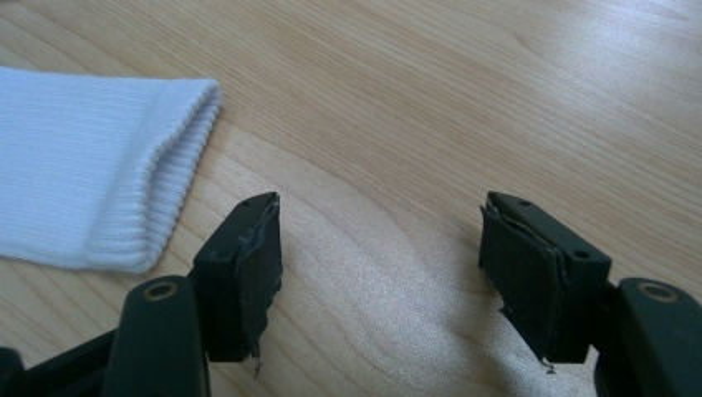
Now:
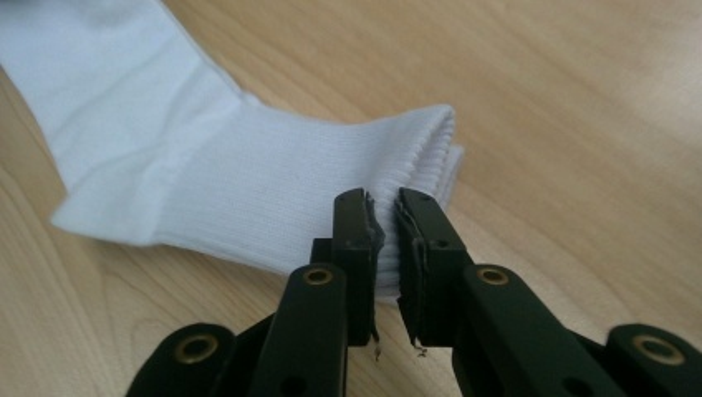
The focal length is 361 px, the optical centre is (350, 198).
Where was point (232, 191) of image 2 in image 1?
out of view
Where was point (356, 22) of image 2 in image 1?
out of view
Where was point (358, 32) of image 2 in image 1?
out of view
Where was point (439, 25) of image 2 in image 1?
out of view
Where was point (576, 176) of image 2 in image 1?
[358, 101]
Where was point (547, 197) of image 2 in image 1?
[324, 127]
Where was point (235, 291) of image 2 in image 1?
out of view
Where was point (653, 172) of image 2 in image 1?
[436, 88]
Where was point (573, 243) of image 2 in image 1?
[351, 171]
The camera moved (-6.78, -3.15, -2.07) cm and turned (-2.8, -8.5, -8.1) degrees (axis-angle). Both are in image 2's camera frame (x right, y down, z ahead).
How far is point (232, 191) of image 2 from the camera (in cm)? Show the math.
Same point in image 1: out of view, so can't triangulate
Estimated depth ≈ 16.1 cm
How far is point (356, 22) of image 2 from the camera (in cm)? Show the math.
Same point in image 1: out of view, so can't triangulate
Estimated depth ≈ 20.0 cm
